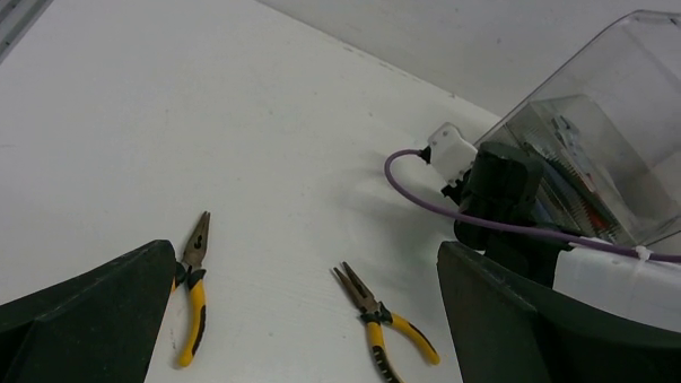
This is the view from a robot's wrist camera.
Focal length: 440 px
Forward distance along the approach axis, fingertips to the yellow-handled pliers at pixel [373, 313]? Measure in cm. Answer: 13.7
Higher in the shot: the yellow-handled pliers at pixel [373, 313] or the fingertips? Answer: the fingertips
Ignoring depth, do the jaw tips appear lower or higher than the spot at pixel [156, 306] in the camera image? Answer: higher
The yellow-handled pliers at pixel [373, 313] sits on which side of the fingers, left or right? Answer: right
